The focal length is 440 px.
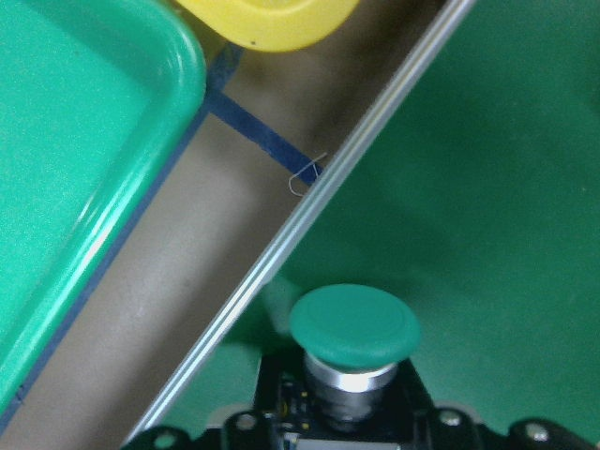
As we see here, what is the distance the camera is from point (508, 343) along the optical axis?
16.2cm

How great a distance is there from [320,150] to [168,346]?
127 millimetres

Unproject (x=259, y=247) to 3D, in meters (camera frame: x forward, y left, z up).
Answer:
(0.216, 0.021, -0.011)

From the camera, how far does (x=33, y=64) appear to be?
0.184 metres

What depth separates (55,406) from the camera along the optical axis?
230mm

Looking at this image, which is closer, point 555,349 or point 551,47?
point 551,47

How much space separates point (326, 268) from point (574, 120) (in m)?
0.095

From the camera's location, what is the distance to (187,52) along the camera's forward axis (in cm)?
16.7

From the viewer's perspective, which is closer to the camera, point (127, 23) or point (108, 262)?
point (127, 23)

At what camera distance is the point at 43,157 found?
194 mm

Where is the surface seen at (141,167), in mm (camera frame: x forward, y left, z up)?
(176, 65, 23)

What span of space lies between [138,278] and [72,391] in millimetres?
74

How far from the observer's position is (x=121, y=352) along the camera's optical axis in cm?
22.5

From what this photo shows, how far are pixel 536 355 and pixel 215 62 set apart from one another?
0.582 ft

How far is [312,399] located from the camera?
12.9cm

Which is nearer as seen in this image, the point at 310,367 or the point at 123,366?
the point at 310,367

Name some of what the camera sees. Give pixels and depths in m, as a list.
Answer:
- green button (355, 323): 0.134 m

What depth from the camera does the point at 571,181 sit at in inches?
5.81
